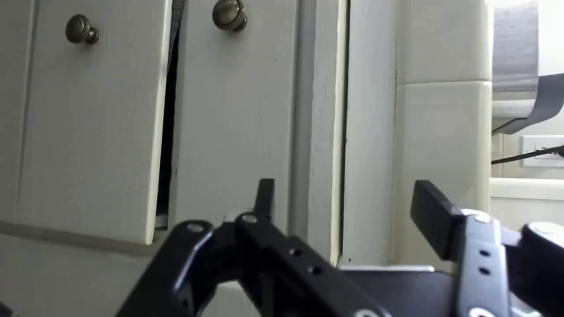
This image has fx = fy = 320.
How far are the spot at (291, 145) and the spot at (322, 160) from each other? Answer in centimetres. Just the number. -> 3.6
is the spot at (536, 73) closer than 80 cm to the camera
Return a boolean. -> true
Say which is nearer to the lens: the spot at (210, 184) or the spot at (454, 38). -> spot at (454, 38)
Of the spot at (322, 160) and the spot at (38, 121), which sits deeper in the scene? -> spot at (38, 121)
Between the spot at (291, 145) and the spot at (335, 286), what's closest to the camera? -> spot at (335, 286)
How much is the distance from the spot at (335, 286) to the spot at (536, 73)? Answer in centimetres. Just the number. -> 54.0
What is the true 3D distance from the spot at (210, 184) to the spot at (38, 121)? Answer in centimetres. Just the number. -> 23.0
